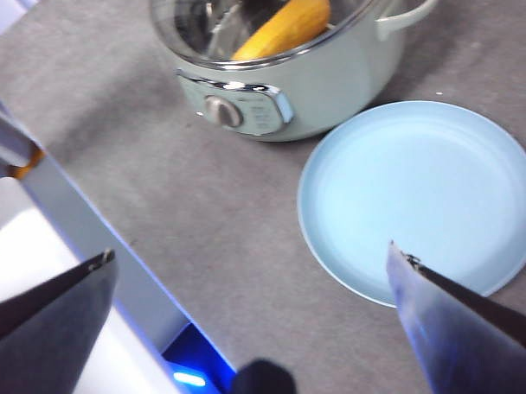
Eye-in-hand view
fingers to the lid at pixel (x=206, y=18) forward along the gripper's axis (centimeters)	35.9
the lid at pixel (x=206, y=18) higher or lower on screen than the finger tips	higher
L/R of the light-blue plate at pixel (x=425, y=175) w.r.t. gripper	right
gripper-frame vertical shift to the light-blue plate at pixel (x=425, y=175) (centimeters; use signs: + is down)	5.3
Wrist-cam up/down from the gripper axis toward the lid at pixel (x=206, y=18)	up
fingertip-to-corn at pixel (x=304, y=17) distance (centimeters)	33.5
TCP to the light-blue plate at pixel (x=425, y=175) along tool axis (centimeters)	23.2
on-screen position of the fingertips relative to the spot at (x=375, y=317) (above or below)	above
